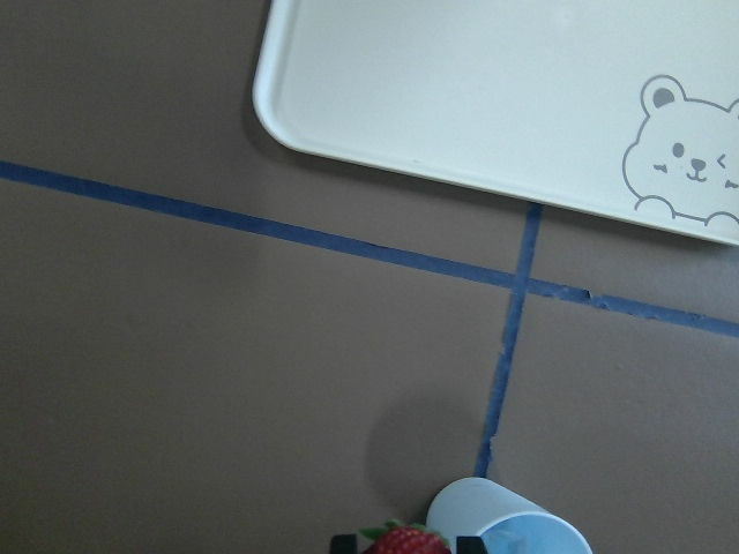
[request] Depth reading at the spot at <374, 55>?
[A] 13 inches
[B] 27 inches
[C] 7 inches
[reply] A
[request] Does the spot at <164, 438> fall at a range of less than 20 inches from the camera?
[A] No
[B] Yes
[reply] B
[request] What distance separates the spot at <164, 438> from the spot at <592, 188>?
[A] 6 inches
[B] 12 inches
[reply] B
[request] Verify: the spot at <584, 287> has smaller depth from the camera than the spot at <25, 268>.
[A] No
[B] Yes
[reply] A
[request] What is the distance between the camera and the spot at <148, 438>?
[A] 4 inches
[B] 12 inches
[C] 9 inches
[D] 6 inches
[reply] B
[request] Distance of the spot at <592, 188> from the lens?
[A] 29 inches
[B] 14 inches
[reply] B
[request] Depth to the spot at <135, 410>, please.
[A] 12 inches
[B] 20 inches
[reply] A
